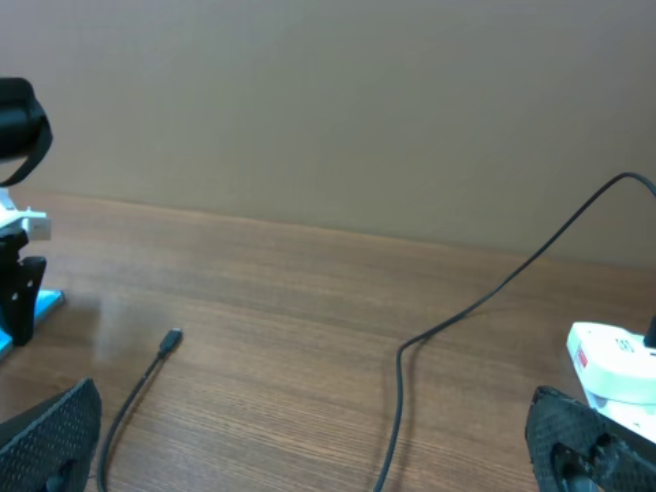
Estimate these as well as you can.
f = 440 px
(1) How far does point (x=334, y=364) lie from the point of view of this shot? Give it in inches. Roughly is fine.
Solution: 15 in
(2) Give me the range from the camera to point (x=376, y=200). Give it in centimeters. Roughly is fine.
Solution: 63 cm
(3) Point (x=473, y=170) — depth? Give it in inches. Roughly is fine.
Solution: 23 in
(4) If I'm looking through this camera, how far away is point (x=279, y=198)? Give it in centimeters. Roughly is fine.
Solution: 67 cm
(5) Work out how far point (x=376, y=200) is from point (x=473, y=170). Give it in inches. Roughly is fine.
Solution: 5 in
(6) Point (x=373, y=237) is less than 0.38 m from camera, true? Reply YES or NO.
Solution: NO
